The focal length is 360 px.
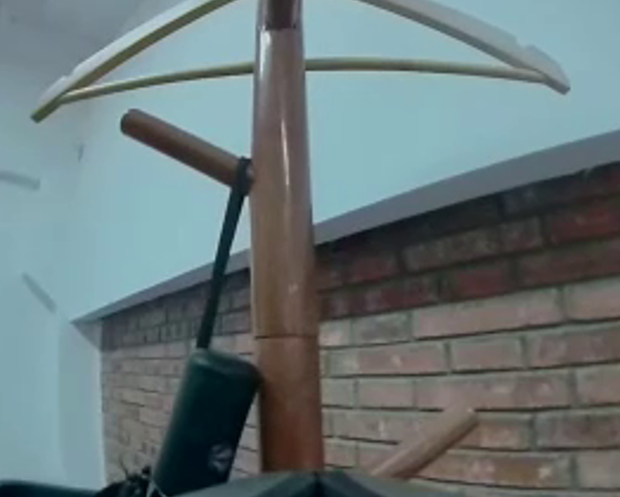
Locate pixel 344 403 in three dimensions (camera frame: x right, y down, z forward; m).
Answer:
(0.064, 0.287, 0.620)

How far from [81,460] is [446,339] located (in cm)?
173.3

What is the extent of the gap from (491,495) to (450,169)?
471 millimetres

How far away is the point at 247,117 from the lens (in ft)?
2.57

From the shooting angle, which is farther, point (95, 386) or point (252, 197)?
point (95, 386)

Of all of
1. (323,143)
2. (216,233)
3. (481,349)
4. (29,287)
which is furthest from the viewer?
(29,287)

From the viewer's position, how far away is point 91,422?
1416 mm

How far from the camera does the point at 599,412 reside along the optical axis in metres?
0.36

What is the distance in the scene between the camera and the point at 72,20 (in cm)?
178.6

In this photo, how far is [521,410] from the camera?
16.80 inches

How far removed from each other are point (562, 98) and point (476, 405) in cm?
43.1

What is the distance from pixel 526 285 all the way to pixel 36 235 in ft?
6.53

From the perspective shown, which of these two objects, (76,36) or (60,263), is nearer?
(60,263)

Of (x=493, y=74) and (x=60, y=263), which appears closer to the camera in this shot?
(x=493, y=74)

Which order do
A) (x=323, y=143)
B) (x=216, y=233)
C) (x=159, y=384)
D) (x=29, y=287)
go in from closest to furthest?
(x=323, y=143) → (x=216, y=233) → (x=159, y=384) → (x=29, y=287)

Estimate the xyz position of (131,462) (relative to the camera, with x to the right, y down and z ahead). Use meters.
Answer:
(-0.715, 0.830, 1.171)

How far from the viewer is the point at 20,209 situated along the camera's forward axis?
150.8 cm

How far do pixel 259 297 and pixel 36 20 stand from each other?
8.742 feet

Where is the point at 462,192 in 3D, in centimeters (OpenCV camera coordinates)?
(21.4, -8.1, 48.3)

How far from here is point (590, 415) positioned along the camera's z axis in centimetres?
36.6

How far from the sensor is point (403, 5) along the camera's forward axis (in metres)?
0.26

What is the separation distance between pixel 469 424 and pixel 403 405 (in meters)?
0.44

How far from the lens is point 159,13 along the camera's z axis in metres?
1.46
